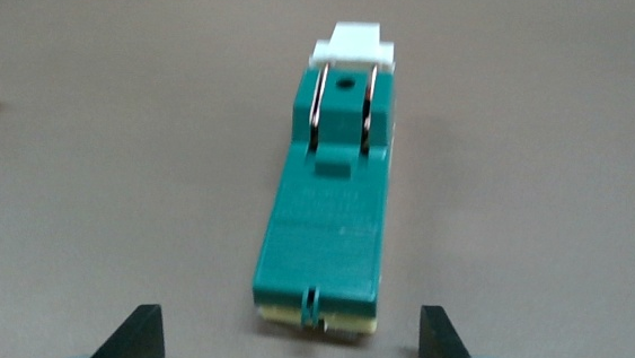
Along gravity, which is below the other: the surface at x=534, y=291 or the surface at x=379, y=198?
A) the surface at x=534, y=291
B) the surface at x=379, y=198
A
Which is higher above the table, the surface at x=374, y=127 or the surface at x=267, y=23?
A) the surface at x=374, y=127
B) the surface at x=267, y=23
A
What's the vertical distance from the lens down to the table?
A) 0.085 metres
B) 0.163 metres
B
